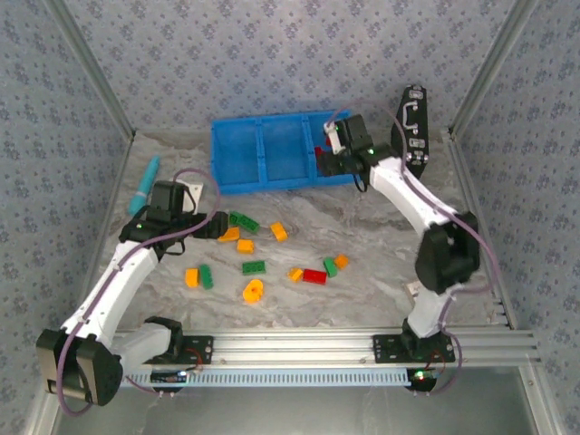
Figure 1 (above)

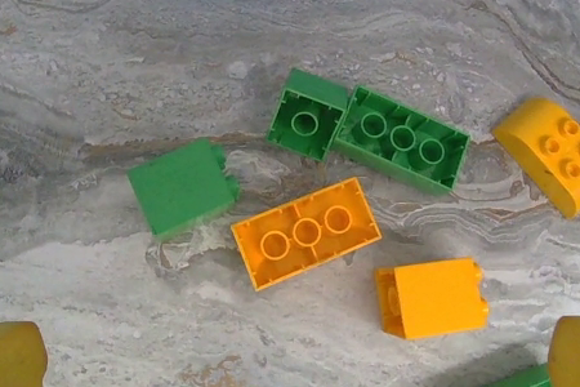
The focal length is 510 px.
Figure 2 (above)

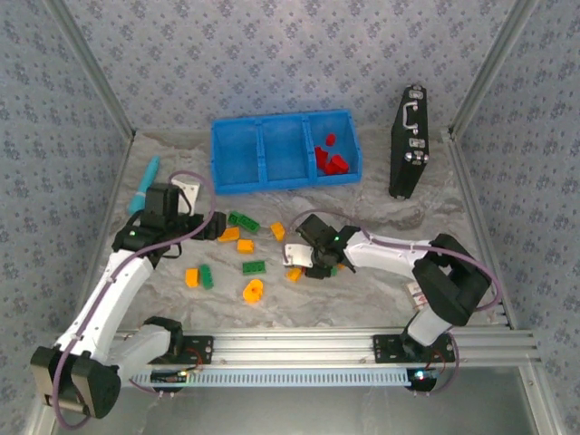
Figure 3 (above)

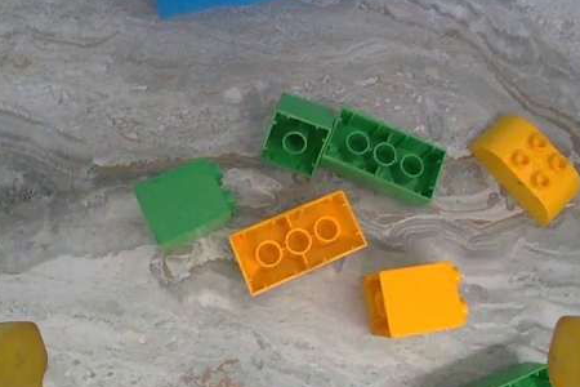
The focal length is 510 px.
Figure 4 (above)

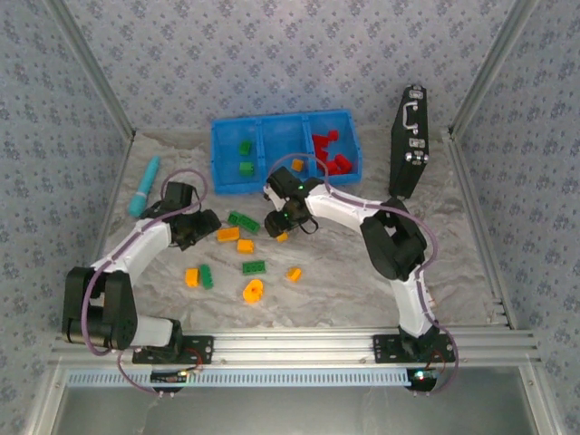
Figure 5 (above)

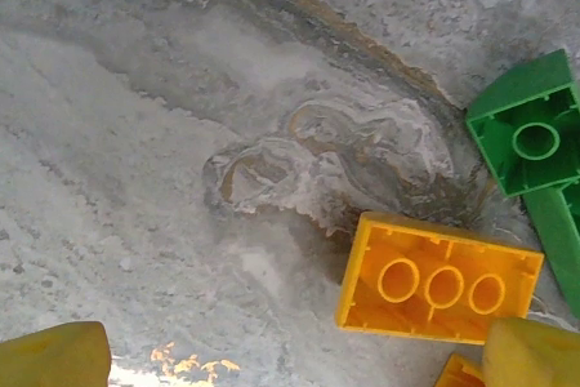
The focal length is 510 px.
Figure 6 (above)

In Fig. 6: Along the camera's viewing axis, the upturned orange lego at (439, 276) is 15.4cm out.
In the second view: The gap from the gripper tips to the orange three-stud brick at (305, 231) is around 14.6cm.
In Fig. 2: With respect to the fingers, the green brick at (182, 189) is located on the left.
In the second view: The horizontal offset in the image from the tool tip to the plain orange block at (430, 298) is 6.2cm right.
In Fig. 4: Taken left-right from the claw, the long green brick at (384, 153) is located 5.1cm right.
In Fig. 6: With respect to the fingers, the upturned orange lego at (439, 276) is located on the right.
